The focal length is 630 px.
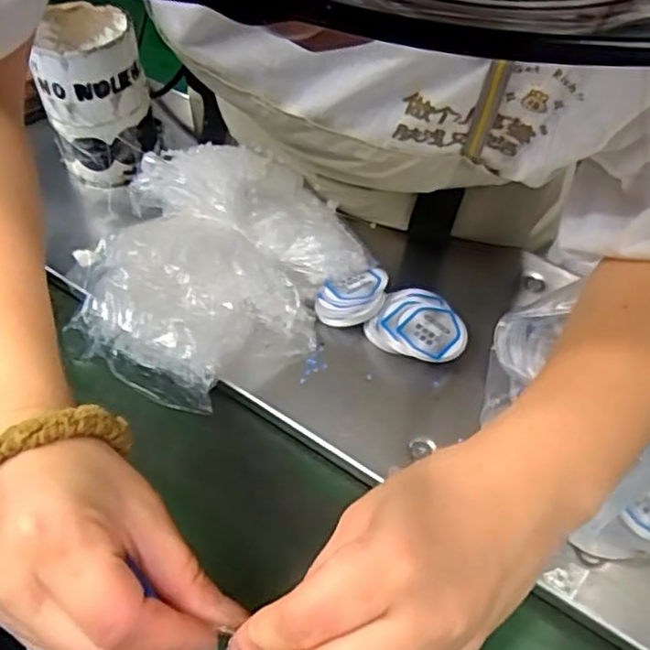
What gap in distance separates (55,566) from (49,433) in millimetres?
51

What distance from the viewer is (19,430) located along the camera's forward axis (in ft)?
0.707

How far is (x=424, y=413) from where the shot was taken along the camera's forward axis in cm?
41.6

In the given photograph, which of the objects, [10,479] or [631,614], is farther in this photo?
[631,614]

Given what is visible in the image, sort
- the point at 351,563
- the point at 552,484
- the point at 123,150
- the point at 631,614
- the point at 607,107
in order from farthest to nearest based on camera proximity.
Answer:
the point at 123,150 → the point at 631,614 → the point at 607,107 → the point at 552,484 → the point at 351,563

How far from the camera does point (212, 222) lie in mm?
449

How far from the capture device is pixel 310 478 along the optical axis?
0.408m

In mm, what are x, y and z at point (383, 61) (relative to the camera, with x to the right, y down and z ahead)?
(24, -110, 265)

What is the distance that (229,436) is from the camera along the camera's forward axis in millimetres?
421

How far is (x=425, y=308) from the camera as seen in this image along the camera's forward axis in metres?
0.440

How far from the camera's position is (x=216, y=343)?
403 millimetres

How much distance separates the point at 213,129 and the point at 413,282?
0.252 m

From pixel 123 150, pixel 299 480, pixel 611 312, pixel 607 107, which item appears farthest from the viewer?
pixel 123 150

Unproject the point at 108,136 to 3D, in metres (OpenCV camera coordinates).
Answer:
(-0.177, -0.154, 0.517)

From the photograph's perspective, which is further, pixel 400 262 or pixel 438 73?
pixel 400 262

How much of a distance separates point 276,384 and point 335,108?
201mm

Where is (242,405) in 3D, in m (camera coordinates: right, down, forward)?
(-0.056, 0.054, 0.427)

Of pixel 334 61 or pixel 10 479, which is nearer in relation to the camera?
pixel 10 479

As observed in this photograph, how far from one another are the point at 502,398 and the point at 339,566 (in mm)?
233

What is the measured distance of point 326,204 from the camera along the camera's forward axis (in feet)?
1.601

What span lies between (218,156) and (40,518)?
0.341 metres

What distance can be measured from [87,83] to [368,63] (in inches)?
11.32

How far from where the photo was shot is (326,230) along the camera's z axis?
18.58 inches
